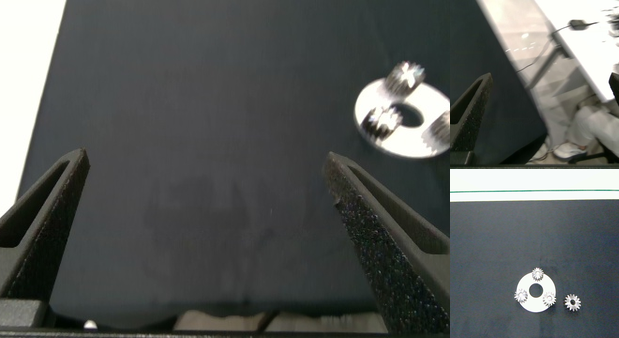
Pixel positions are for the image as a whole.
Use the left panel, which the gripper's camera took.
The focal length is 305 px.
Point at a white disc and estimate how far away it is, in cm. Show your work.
Position in the image: (406, 132)
Edge pixels: (372, 83), (445, 149)
Size in pixels = sqrt((445 - 372)**2 + (149 - 83)**2) = 98 px
Actual size ~ 14.3 cm
Depth = focal length * actual size / size in pixels = 305 * 14.3 / 98 = 44.5 cm
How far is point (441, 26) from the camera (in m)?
0.543
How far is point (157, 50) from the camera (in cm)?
56.1
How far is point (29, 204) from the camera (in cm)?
9.2
